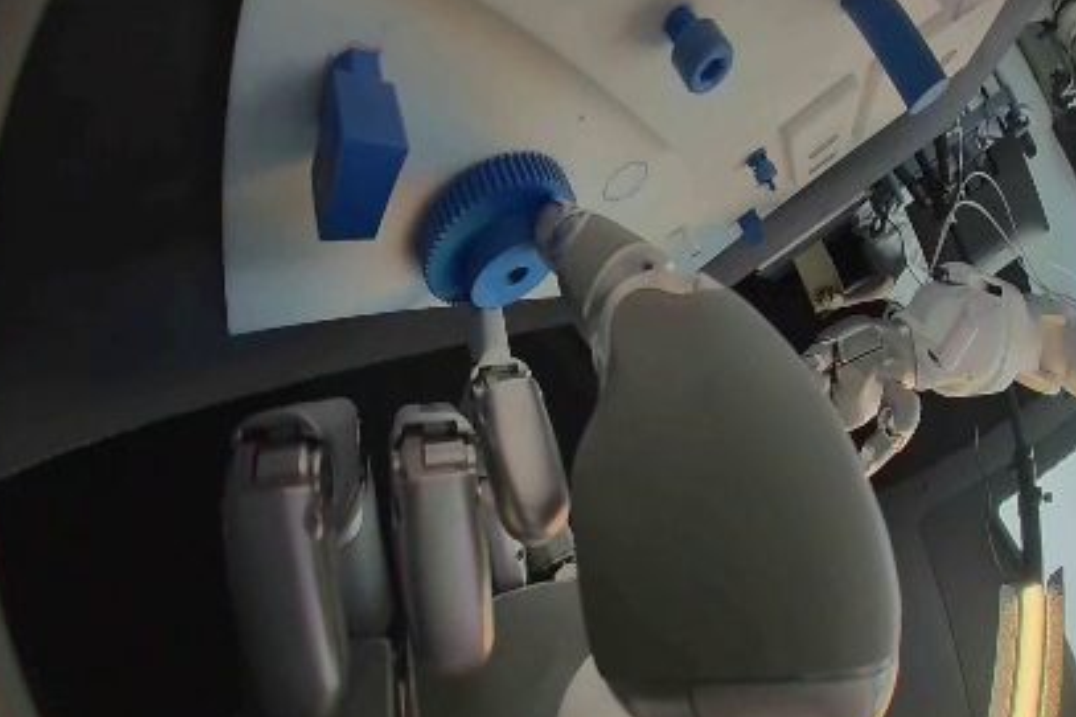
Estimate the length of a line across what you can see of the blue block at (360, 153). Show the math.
Physical size ~ 3.2 cm
Edge pixels: (360, 48), (360, 239)
Size in pixels = 239 - 48 = 191 px
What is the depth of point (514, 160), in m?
0.105
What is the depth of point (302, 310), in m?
0.110
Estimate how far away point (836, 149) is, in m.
0.220
